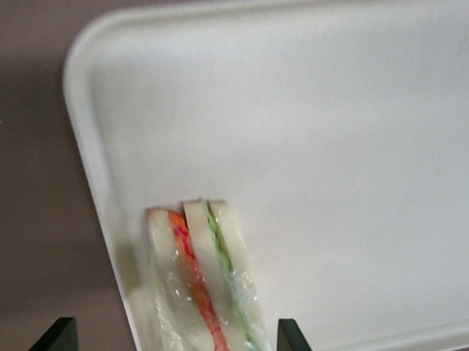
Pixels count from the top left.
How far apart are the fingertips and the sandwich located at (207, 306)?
About 17 millimeters.
